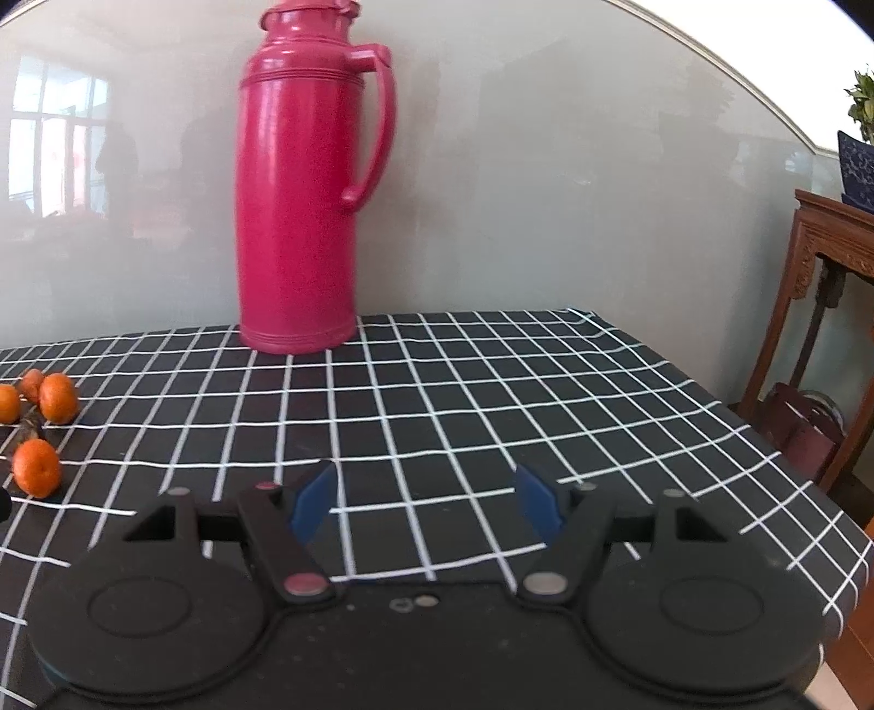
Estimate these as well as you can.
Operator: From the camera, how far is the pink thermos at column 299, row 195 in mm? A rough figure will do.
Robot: 337 mm
